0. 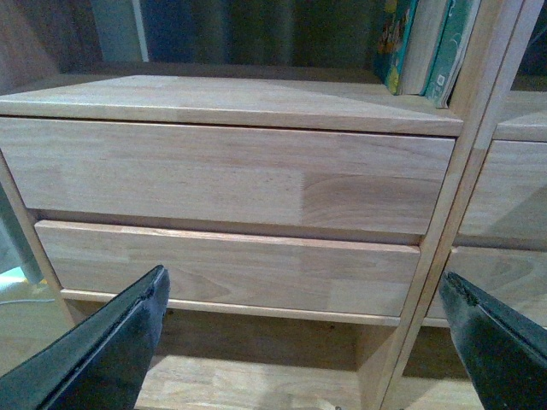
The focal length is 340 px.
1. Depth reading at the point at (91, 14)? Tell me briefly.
I'd estimate 610 mm.
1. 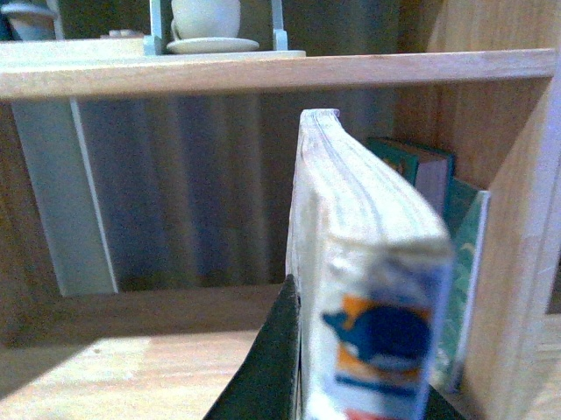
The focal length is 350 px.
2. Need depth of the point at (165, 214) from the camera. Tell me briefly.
It's about 667 mm away.
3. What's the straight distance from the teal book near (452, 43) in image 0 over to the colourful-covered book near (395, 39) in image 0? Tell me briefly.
They're about 99 mm apart.
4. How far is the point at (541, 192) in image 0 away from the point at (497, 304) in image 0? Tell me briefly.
Around 415 mm.
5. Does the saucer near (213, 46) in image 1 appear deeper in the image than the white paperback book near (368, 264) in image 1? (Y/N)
Y.
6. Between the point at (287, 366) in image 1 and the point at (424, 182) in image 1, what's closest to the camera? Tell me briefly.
It's the point at (287, 366) in image 1.
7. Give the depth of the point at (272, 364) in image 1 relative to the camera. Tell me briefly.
65 mm from the camera.
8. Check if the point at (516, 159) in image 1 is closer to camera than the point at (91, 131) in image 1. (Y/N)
Y.
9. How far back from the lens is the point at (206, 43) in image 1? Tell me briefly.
It's roughly 253 mm from the lens.
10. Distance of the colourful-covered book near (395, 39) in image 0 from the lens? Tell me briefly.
Roughly 465 mm.
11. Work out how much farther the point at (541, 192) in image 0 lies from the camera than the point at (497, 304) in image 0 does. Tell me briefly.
318 mm, approximately.
